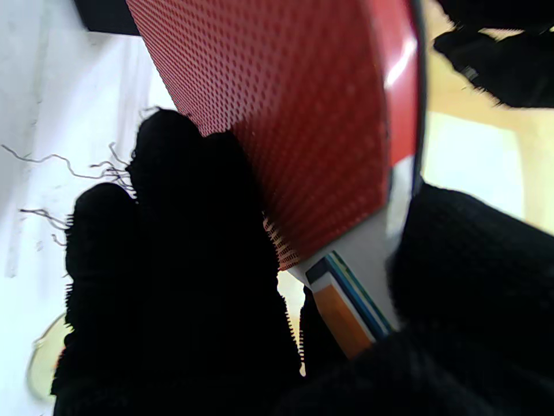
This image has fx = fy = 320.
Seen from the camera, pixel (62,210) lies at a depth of 0.259 m.
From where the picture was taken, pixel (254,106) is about 0.085 m away.
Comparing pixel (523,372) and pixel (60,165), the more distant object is pixel (60,165).
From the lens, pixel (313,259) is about 0.092 m away.
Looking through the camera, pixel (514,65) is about 0.152 m away.
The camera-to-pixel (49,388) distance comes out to 0.248 m.
